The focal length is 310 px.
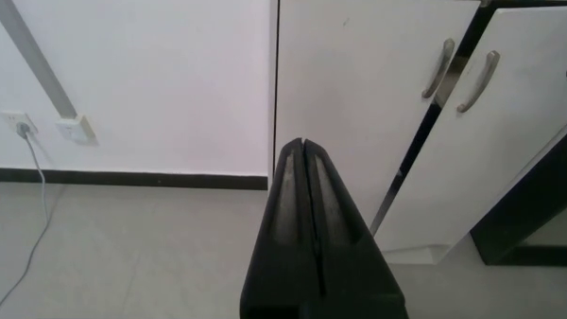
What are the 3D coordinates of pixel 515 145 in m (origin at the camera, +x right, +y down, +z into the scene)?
(0.464, -0.028, 0.625)

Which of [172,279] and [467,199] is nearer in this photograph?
[467,199]

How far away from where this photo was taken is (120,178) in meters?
1.155

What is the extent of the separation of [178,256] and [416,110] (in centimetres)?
86.5

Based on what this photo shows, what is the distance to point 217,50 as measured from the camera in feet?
2.607

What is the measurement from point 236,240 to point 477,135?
792 mm

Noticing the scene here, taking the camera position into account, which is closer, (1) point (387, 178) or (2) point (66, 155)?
(1) point (387, 178)

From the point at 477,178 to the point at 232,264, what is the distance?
754mm

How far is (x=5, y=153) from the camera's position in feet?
3.529

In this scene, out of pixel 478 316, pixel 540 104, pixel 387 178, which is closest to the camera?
pixel 540 104

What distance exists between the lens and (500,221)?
0.994 meters

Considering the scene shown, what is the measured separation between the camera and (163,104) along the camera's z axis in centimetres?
91.8

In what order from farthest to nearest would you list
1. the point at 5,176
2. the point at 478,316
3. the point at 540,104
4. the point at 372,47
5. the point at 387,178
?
the point at 5,176 → the point at 478,316 → the point at 387,178 → the point at 540,104 → the point at 372,47

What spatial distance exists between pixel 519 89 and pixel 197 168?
3.091 feet

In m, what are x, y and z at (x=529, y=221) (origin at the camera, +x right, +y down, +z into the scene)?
(0.699, 0.177, 0.885)

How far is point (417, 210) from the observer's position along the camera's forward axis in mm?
802

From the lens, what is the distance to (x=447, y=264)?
1.076 meters

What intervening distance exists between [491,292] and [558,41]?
88.0 cm

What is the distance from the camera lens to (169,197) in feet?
3.834

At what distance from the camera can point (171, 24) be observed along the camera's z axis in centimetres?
74.6

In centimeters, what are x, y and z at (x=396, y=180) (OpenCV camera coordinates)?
(26.2, 4.8, 72.5)

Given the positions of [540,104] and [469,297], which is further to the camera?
[469,297]

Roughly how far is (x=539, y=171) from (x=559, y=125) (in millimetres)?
322
